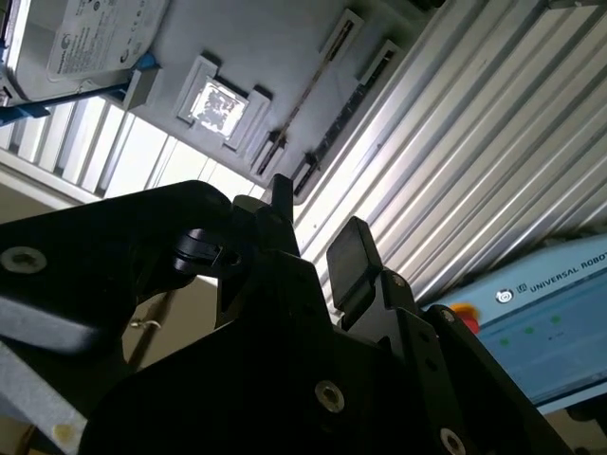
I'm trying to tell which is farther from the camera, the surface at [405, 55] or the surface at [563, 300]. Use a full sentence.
Out of the surface at [405, 55] and the surface at [563, 300], the one further from the camera is the surface at [563, 300].
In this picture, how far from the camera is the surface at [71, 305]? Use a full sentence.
Measured from the camera, the surface at [71, 305] is 6.2 cm away.
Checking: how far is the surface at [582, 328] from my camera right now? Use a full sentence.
The z-distance from the camera to the surface at [582, 328] is 39.3 cm.
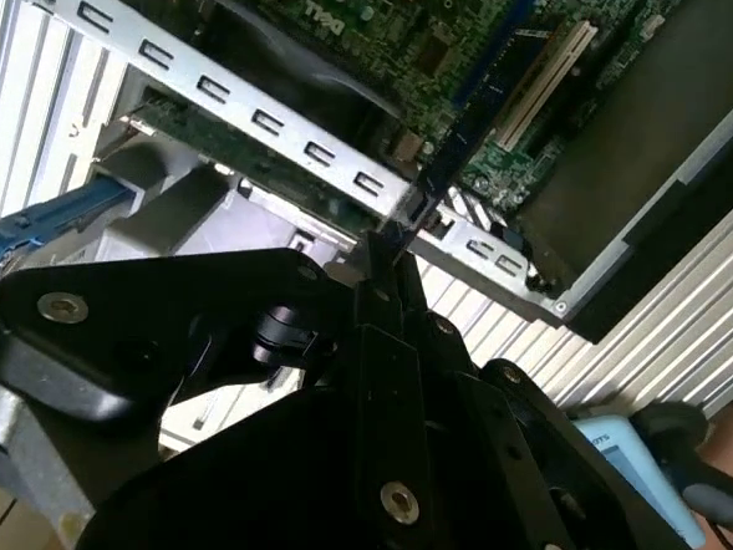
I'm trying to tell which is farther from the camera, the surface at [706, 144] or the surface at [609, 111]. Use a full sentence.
Out of the surface at [706, 144] and the surface at [609, 111], the one further from the camera is the surface at [609, 111].
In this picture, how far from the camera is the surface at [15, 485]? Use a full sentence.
Measured from the camera, the surface at [15, 485] is 7.4 cm away.
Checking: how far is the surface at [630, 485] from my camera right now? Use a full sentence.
The z-distance from the camera to the surface at [630, 485] is 9.1 cm.
